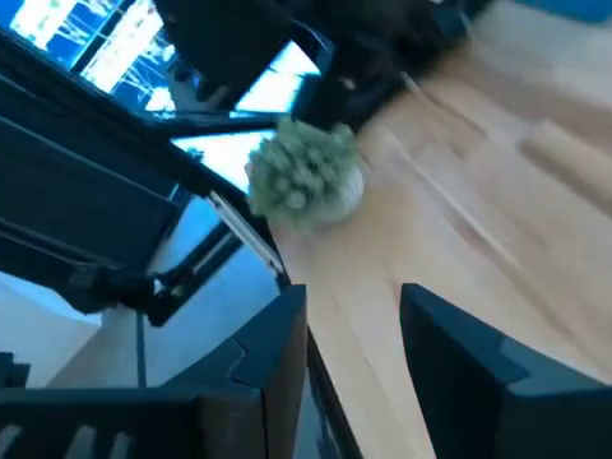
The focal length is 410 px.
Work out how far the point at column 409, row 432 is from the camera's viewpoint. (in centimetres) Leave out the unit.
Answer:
38.1
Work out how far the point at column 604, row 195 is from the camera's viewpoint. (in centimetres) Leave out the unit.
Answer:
36.1
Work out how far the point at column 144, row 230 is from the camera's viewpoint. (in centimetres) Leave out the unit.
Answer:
298.6
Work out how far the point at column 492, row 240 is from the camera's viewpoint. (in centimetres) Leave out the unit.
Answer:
41.3
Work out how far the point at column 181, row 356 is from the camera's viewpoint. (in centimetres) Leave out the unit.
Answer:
215.6
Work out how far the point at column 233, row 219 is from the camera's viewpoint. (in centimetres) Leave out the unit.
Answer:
61.8
